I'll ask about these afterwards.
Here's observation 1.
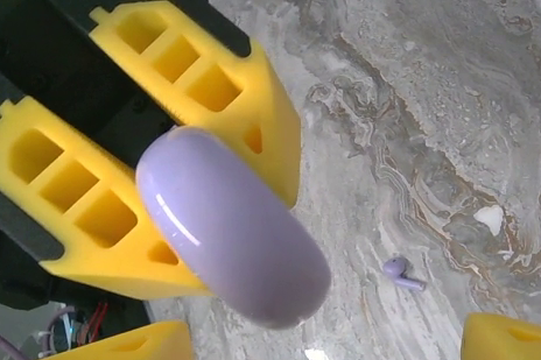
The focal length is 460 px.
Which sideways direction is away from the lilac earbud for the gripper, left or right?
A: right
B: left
B
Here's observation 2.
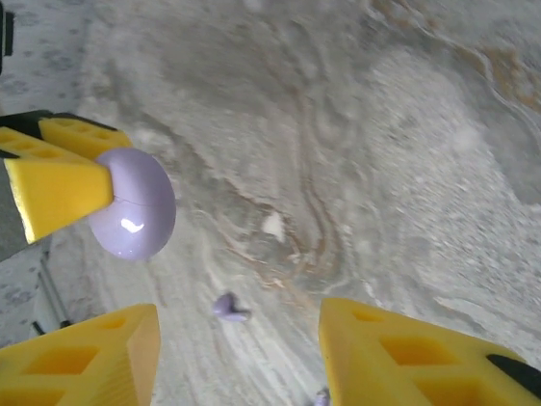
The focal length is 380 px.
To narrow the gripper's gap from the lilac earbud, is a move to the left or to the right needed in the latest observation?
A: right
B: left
B
